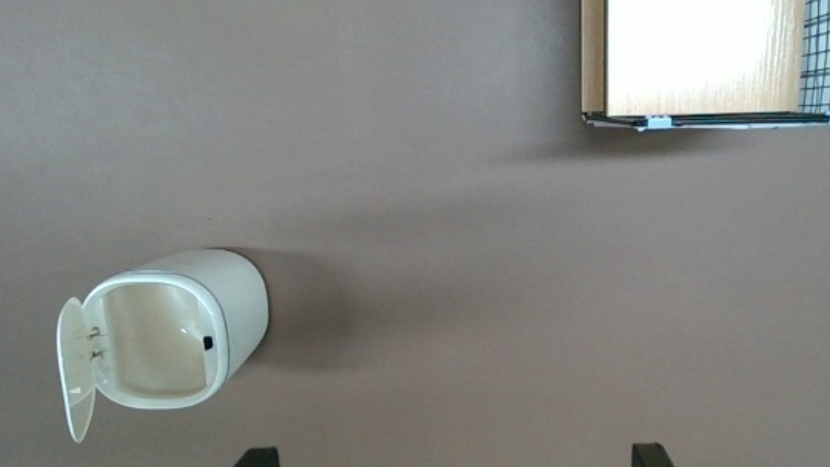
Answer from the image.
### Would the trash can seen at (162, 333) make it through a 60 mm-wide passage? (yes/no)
no

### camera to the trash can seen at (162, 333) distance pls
608 mm

